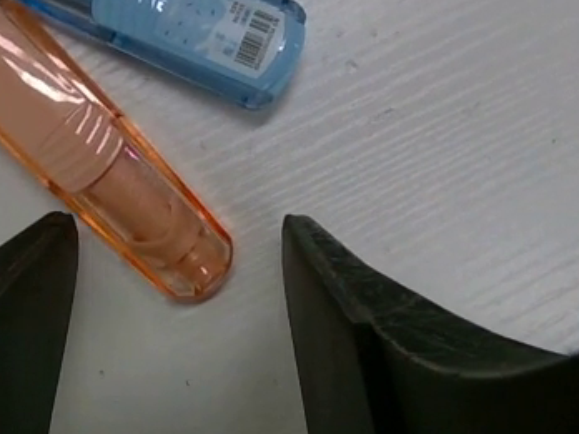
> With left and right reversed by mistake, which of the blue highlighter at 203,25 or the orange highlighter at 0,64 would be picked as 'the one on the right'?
the orange highlighter
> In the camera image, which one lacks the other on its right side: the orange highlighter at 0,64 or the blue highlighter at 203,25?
the blue highlighter
